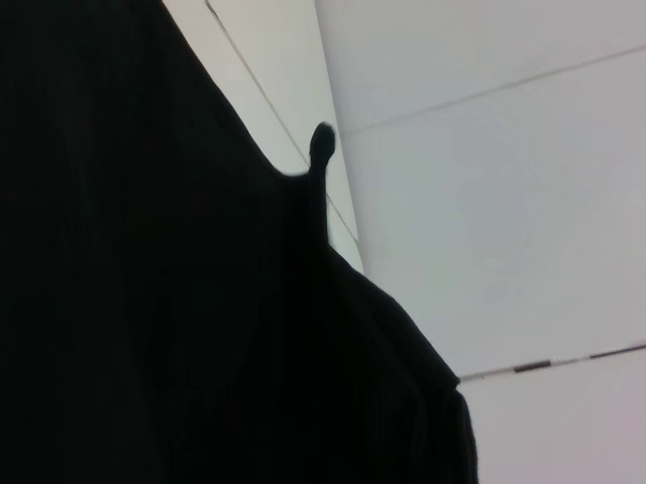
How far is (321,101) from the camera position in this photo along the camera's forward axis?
31.44 inches

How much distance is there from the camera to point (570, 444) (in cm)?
70.9

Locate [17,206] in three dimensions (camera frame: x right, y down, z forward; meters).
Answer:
(-0.082, -0.011, 0.171)

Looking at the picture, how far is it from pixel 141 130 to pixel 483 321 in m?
0.61

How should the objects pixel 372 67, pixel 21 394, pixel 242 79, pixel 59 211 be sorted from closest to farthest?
pixel 21 394, pixel 59 211, pixel 242 79, pixel 372 67

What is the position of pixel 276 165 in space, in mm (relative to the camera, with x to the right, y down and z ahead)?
(-32, -63, 481)

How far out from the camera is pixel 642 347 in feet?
2.35

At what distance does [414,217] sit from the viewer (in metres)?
0.83

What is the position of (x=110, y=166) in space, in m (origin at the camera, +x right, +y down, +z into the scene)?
(-0.073, -0.028, 0.220)

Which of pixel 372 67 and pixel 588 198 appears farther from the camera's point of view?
pixel 372 67

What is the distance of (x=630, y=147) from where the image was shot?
30.96 inches

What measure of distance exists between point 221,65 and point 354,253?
1.374 feet

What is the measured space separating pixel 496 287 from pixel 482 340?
0.226 ft

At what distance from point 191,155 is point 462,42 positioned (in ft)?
2.30

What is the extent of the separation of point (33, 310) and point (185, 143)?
5.35 inches

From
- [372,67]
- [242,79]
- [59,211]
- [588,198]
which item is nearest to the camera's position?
[59,211]

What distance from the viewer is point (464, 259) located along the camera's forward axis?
31.52 inches

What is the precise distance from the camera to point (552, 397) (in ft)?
2.39

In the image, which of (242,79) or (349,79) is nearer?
(242,79)

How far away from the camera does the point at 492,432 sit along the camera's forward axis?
2.410ft

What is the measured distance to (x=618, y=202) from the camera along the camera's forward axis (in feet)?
2.53

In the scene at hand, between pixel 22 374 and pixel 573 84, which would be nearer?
pixel 22 374

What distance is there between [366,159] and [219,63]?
50.0 cm
